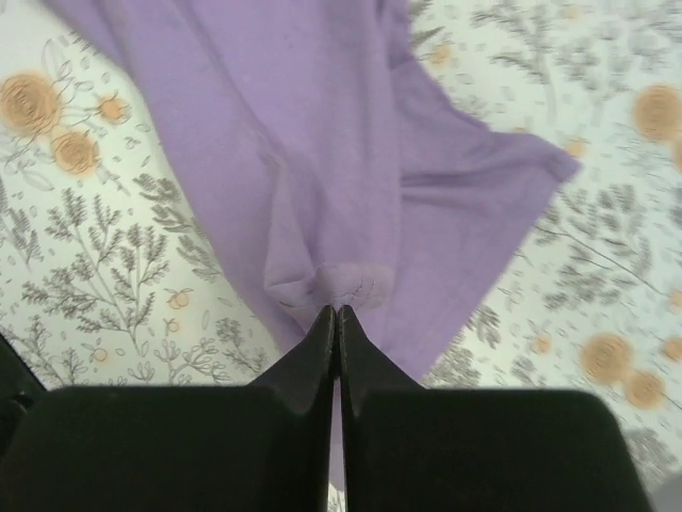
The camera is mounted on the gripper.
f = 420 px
the camera and the surface at (69, 59) more than 40 centimetres apart? (Y/N)
Answer: N
From the viewpoint of this shot, is the surface at (193, 214) under 50 centimetres away? (Y/N)
Answer: Y
Compute the norm of the vector from the surface at (193, 214) to the surface at (613, 239). Spell it out.
Answer: thirty centimetres
The surface at (61, 362) — depth? Spell it out.
Answer: twenty-nine centimetres
